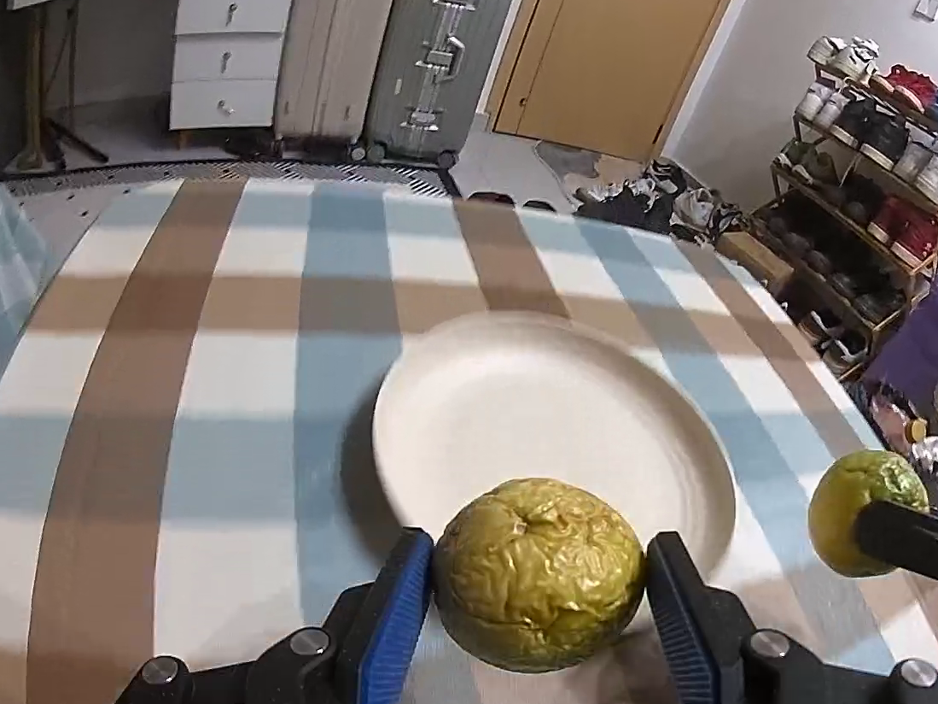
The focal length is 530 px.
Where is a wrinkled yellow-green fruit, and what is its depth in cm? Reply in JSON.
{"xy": [541, 572], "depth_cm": 10.3}
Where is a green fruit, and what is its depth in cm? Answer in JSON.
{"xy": [859, 480], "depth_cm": 15.8}
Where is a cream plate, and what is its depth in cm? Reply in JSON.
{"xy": [489, 399], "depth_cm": 29.7}
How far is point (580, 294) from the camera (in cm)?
42.3
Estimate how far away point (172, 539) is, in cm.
18.2
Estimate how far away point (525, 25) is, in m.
1.773
